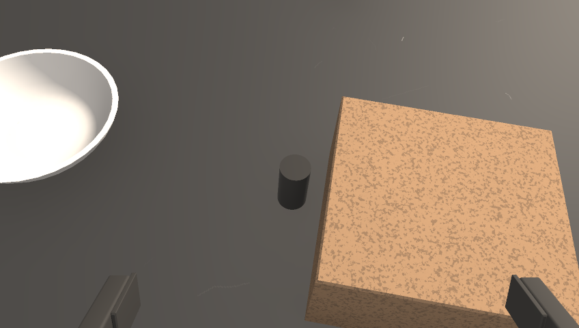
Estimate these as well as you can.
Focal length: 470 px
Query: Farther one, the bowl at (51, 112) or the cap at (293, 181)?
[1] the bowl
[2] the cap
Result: [1] the bowl
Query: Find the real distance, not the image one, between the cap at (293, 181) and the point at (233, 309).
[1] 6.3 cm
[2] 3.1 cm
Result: [1] 6.3 cm
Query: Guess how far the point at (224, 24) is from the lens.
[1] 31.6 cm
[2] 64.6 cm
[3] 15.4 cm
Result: [1] 31.6 cm
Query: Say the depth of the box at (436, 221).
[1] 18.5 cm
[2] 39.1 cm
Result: [1] 18.5 cm
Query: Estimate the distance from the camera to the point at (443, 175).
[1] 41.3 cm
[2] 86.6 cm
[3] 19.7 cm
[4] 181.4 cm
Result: [3] 19.7 cm
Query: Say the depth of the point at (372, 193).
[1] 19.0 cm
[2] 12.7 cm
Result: [1] 19.0 cm
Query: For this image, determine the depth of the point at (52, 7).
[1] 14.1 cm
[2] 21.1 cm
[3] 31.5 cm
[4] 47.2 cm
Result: [3] 31.5 cm
